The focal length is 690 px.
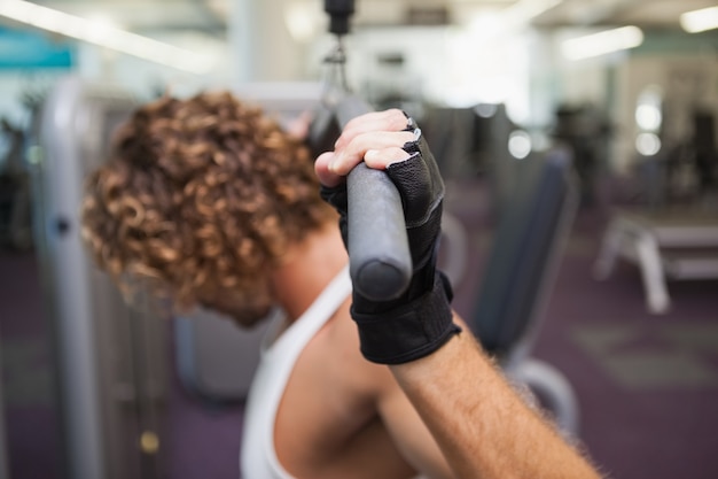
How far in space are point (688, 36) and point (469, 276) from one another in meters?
9.61

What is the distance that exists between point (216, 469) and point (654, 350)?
2319 mm

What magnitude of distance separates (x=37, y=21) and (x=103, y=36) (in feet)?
9.27

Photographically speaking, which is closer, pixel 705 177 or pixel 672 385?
pixel 672 385

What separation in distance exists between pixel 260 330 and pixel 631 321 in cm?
238

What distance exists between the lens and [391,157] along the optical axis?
1.40 feet

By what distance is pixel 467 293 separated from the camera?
15.4ft

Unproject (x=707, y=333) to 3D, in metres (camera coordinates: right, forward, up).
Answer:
(1.92, 3.81, -0.52)

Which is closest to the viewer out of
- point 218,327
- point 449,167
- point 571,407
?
point 571,407

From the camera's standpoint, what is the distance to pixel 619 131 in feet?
35.5

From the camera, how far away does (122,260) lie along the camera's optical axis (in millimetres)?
1060

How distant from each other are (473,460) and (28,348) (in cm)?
381

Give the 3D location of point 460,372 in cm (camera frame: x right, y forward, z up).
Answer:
(8, 53, -10)

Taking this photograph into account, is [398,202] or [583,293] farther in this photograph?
[583,293]

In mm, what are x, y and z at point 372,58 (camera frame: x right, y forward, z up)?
(292, 15281, 4007)

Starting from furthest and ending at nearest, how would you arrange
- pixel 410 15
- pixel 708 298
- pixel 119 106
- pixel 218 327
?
1. pixel 410 15
2. pixel 708 298
3. pixel 218 327
4. pixel 119 106

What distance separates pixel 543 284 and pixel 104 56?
14.7m

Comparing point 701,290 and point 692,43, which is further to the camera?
point 692,43

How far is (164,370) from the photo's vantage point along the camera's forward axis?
2.19 m

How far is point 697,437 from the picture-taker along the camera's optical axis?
2652 mm

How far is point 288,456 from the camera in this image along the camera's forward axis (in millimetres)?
835

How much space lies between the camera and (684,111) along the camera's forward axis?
1014 centimetres

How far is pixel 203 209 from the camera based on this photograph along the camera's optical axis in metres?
0.97
